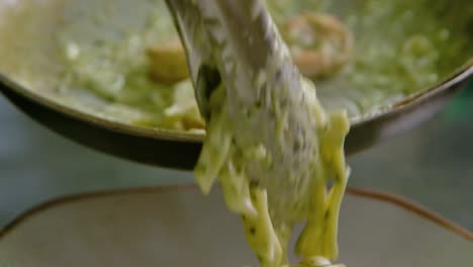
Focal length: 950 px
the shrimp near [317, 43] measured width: 39 millimeters
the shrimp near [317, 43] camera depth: 585 millimeters
